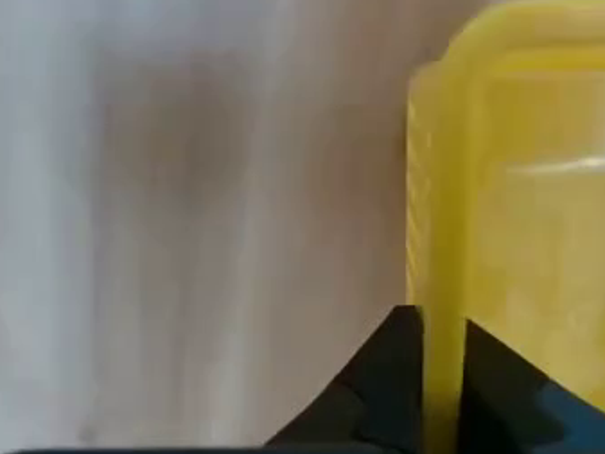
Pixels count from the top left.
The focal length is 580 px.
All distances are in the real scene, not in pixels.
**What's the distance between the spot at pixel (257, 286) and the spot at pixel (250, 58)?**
around 5.5 cm

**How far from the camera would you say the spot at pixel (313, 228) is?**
around 14.0 cm

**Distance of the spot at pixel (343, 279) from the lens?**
around 14.5 cm

